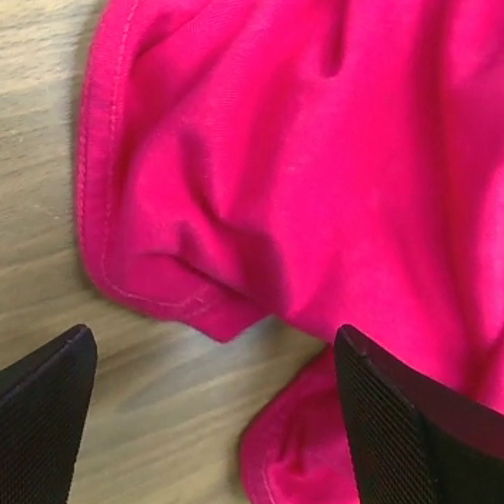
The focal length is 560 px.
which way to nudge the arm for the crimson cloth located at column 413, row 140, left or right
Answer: Right.
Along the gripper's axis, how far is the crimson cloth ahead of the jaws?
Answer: 1.9 inches.
